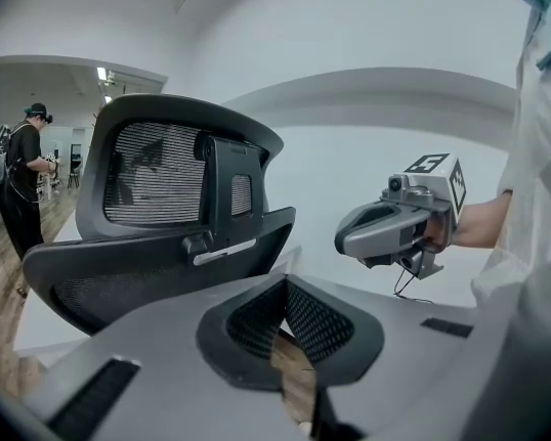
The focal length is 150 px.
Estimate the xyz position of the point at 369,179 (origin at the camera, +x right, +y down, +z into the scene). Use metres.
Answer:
(0.348, -0.148, 0.501)

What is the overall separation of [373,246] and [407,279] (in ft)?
1.874

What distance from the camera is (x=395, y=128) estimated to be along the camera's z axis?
40.1 centimetres

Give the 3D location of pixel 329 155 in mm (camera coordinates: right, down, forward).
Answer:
(221, -269, 576)

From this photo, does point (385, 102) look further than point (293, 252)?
No

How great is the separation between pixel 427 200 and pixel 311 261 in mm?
603

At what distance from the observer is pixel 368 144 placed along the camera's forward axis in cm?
47.6

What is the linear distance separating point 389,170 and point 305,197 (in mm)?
360

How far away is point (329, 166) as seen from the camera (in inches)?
23.02

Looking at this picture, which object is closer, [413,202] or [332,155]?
[413,202]

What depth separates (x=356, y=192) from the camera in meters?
0.539

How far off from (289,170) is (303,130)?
199mm

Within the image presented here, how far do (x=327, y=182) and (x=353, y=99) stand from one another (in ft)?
1.202

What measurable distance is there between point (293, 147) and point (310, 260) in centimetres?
53.7

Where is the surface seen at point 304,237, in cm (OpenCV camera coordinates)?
(13.4, 8.2, 70.8)

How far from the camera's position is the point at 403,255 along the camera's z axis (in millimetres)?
182

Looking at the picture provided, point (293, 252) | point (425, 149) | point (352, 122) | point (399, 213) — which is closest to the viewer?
point (399, 213)

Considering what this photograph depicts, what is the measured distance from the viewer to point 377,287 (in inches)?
21.24

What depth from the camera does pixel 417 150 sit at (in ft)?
1.226

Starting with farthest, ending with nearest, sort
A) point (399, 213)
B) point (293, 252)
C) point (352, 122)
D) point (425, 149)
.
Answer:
point (293, 252), point (352, 122), point (425, 149), point (399, 213)

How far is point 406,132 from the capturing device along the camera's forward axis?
0.382 metres

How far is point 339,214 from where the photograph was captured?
593 mm
